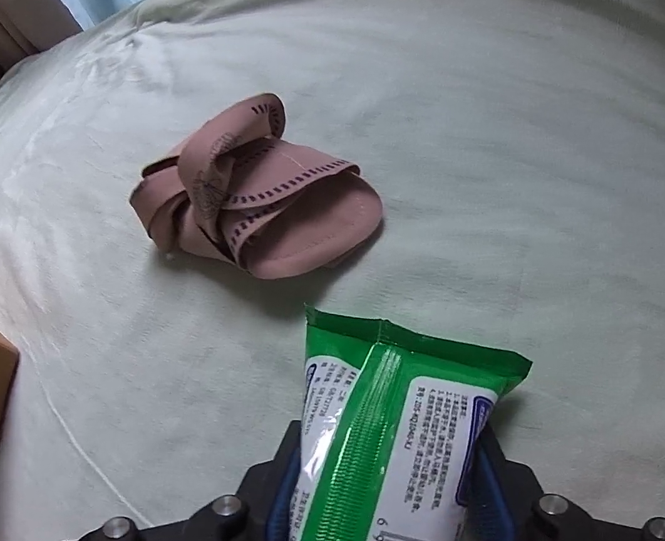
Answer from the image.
- Locate a green pack and estimate the distance from the camera (cm).
- (385, 469), 8.8 centimeters
